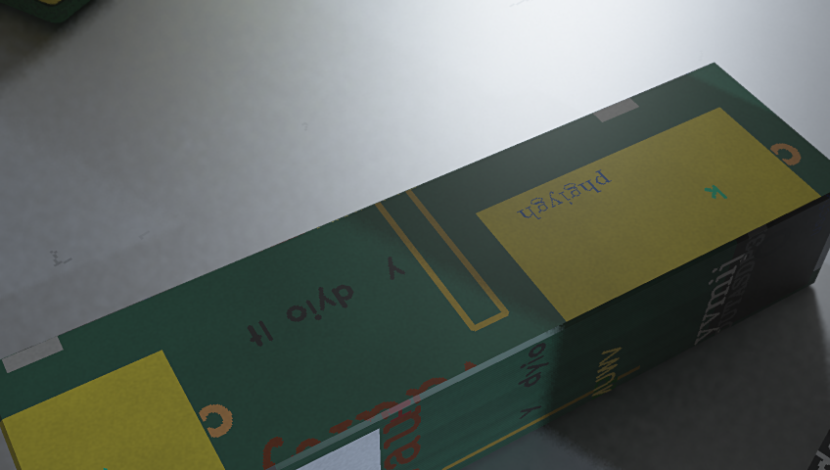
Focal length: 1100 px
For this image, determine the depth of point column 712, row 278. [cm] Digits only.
22.6
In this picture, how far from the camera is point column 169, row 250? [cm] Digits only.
26.4
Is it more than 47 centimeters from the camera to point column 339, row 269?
No
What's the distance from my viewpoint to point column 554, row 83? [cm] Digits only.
30.5
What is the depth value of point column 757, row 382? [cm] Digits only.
24.0
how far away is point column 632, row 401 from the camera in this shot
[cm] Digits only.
23.6
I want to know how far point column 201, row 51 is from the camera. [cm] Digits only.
31.4
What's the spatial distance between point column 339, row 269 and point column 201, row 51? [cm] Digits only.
12.4
